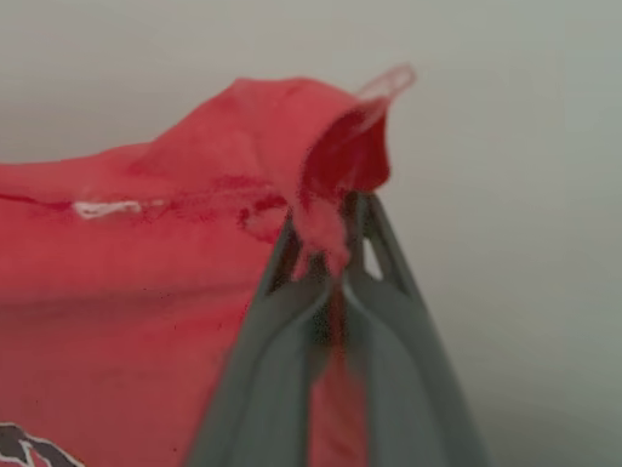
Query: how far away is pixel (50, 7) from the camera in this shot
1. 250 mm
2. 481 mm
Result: 1.
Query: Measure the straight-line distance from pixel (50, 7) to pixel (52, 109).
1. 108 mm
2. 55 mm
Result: 2.
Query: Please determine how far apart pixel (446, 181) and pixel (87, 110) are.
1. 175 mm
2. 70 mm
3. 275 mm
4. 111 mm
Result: 1.
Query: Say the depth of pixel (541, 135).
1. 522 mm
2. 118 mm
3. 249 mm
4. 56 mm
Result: 3.
